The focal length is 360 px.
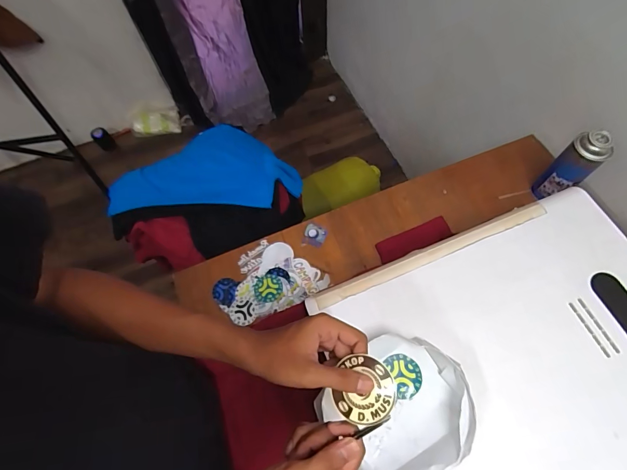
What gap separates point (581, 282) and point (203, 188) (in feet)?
2.87

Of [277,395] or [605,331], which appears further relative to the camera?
[277,395]

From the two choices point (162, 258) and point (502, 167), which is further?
point (162, 258)

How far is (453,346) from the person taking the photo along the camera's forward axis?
51.7 cm

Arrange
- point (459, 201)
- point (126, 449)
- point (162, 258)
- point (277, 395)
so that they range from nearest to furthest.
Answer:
point (126, 449) < point (277, 395) < point (459, 201) < point (162, 258)

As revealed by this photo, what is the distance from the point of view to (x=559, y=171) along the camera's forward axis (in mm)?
712

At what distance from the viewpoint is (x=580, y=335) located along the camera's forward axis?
1.666 feet

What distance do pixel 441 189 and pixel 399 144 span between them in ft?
3.26

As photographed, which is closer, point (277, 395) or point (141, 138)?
point (277, 395)

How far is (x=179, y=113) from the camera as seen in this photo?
76.52 inches

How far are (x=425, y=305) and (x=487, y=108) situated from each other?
1304 mm

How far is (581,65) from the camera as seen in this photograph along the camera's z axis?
4.468 feet

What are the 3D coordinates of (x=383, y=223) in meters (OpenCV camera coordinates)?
(0.152, -0.025, 0.780)

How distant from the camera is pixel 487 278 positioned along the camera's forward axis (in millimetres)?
551

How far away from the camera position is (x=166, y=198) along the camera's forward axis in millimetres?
1059

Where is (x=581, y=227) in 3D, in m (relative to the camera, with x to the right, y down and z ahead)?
(0.426, -0.012, 0.571)

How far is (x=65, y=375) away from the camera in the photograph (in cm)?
29.2

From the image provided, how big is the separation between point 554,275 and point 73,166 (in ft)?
6.85

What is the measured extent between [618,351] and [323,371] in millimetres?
432

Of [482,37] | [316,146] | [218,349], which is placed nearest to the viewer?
[218,349]

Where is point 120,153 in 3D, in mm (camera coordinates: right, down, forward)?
(-1013, -430, 1887)

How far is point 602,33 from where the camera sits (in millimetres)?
1263

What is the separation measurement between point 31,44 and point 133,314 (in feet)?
5.29
